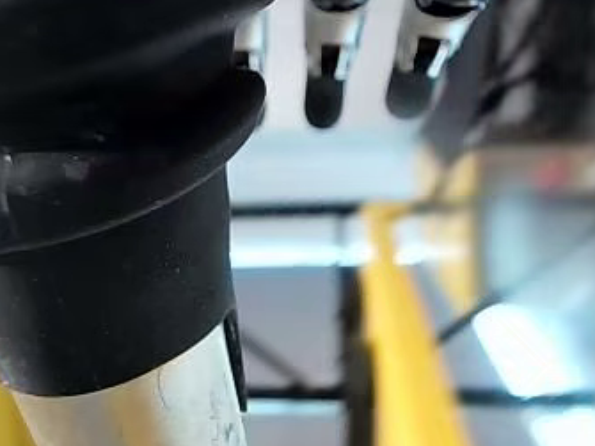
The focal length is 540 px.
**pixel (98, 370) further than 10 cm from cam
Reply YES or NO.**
NO

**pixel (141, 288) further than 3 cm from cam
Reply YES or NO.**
YES

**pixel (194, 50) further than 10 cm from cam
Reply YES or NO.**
NO

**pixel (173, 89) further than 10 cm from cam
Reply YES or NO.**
NO

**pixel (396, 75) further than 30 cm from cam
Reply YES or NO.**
NO

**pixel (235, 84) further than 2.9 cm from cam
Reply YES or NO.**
YES

